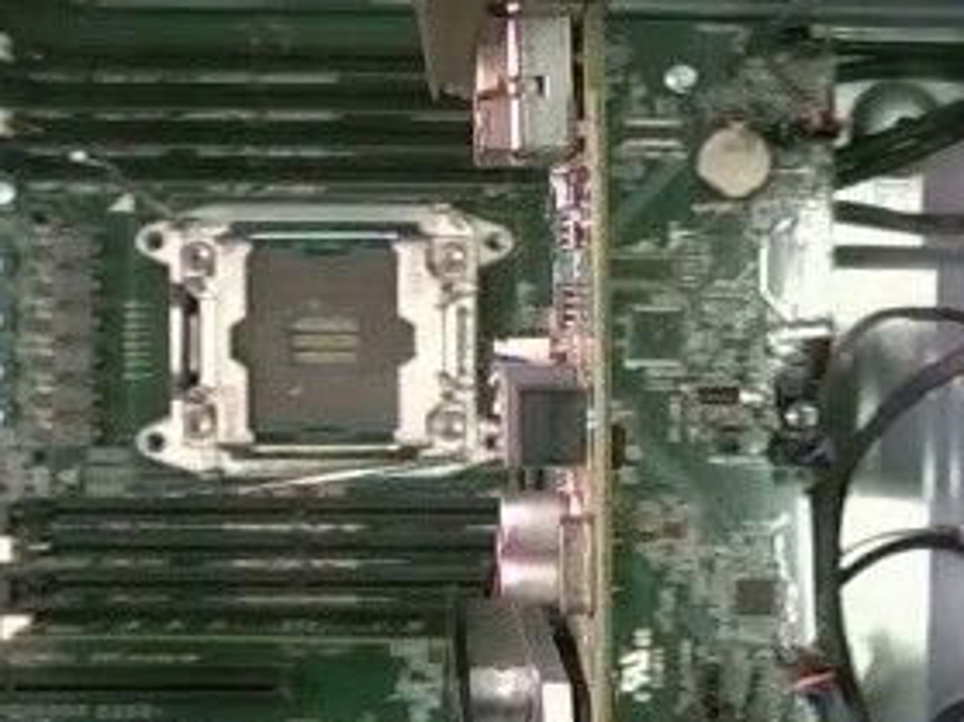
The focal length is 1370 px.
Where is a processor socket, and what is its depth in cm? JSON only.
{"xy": [323, 319], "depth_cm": 37.8}
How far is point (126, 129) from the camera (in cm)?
37.5
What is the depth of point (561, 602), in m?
0.150
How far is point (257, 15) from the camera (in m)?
0.375
